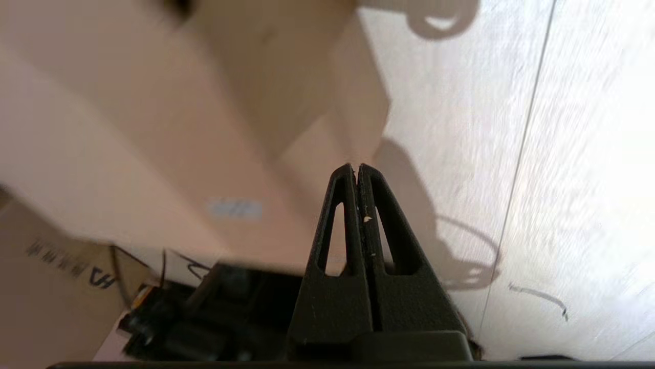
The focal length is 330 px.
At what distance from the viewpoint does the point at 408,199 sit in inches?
15.34

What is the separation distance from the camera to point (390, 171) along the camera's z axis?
35.4cm

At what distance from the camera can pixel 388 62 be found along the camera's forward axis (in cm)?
24.4

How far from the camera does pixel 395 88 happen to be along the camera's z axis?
0.857 feet

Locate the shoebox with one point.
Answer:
[153, 128]

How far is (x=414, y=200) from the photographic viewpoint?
15.30 inches
